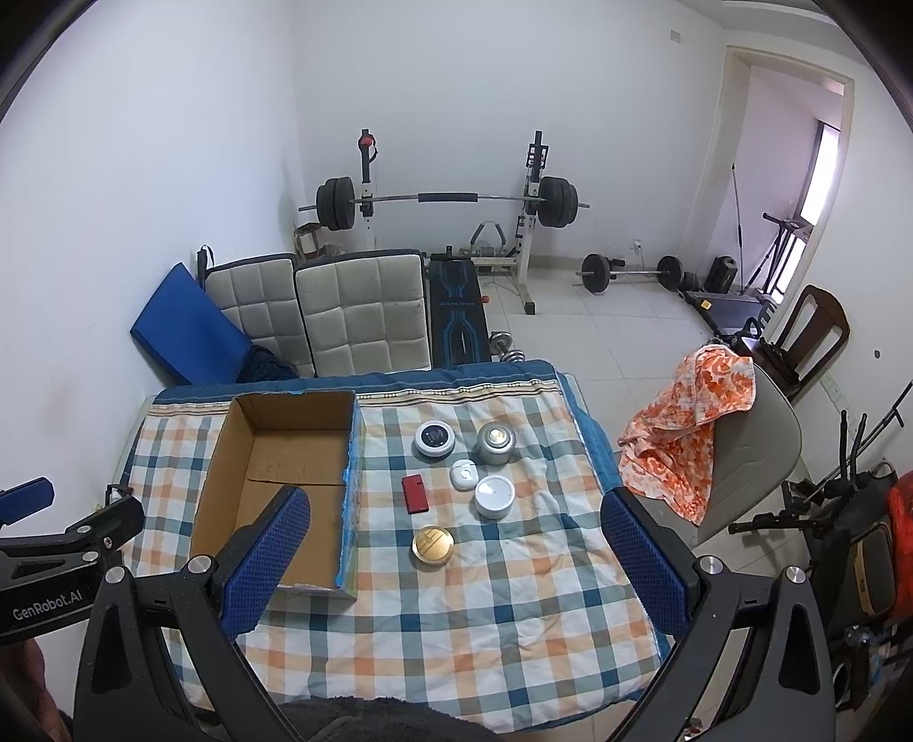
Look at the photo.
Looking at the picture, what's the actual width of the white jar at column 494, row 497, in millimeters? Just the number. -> 69
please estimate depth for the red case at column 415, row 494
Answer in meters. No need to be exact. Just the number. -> 0.59
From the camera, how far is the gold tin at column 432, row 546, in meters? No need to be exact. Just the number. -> 0.51
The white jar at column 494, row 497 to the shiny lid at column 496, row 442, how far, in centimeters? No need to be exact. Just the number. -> 11
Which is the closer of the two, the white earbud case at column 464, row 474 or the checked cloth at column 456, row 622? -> checked cloth
